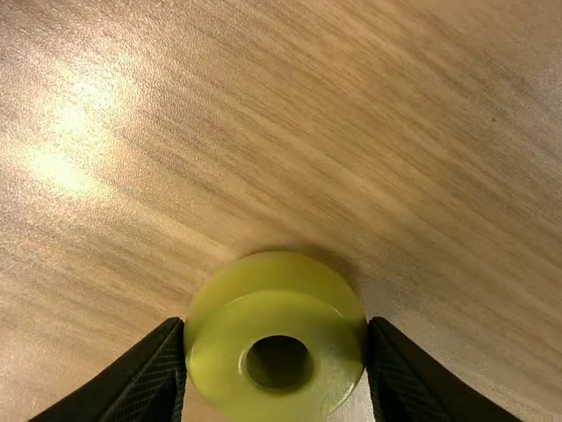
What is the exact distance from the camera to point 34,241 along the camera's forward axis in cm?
9.7

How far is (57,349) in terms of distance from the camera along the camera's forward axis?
0.108 metres

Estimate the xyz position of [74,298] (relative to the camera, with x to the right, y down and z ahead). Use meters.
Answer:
(-0.061, 0.026, 0.103)

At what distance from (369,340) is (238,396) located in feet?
0.123

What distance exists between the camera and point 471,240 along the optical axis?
9.9cm

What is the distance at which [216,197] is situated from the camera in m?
0.094

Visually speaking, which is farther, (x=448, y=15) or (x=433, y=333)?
(x=433, y=333)

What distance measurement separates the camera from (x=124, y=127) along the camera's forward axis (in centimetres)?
8.8

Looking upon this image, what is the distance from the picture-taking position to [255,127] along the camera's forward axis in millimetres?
89

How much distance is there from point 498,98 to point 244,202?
0.072 meters

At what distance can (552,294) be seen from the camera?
105mm

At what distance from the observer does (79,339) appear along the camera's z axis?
0.107 m

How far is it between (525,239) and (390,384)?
0.061m

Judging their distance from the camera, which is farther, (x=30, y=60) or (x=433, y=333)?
(x=433, y=333)

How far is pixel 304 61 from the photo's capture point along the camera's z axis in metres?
0.084

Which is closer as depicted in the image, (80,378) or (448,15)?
(448,15)

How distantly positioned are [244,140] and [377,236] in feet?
0.152

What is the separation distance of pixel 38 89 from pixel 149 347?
0.070m

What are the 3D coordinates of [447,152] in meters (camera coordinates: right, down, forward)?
(0.046, -0.016, 0.091)

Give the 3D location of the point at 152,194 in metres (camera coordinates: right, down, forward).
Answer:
(-0.034, -0.005, 0.093)
